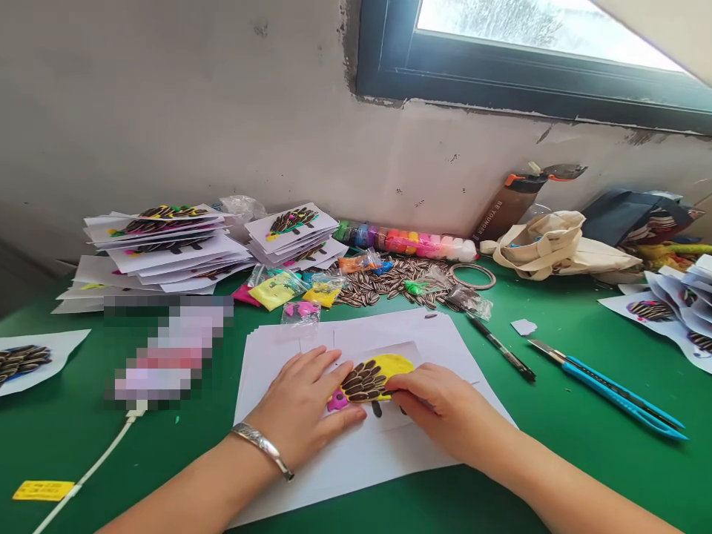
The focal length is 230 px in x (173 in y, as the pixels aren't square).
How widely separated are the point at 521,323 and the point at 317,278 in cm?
35.1

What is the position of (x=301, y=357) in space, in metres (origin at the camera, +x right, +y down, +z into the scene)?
(-0.066, 0.146, 0.284)

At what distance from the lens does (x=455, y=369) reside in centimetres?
29.9

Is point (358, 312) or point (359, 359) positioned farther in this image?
point (358, 312)

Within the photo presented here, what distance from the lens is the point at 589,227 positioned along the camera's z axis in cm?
55.3

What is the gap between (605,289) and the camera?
0.476 meters

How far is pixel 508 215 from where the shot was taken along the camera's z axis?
0.489 meters

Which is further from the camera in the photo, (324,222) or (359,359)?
(324,222)

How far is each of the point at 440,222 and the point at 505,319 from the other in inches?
12.72

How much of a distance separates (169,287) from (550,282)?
2.267ft

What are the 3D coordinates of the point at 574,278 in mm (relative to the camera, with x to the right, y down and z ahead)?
(483, 31, 491)

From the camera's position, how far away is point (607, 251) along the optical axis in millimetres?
441

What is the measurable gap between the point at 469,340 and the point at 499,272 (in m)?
0.243

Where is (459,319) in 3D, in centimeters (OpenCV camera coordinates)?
(17.1, 11.5, 37.5)

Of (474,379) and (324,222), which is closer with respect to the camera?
(474,379)

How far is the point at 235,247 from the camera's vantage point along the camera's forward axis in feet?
1.336

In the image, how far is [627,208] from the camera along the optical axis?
49.0 cm

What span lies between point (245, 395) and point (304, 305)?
0.157 m

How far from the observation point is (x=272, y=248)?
397 millimetres

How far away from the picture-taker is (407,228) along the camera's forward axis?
0.571 metres

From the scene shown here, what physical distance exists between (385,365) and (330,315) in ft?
0.402

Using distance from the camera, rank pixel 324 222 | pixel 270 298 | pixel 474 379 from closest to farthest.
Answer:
pixel 474 379
pixel 270 298
pixel 324 222

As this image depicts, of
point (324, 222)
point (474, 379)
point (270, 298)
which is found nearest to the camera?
point (474, 379)
